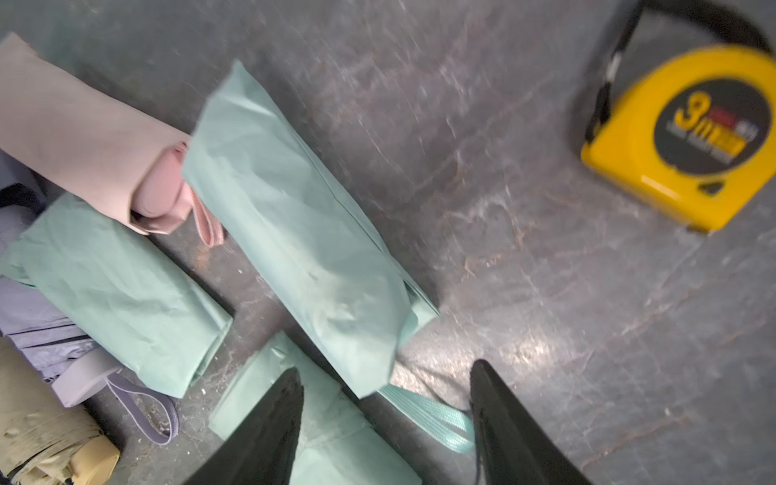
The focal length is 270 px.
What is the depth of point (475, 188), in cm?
15.5
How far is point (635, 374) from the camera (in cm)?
14.3
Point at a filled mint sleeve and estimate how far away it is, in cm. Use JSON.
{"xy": [294, 235], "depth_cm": 13.7}
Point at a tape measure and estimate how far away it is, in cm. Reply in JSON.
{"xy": [693, 139], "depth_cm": 10.8}
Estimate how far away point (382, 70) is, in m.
0.163
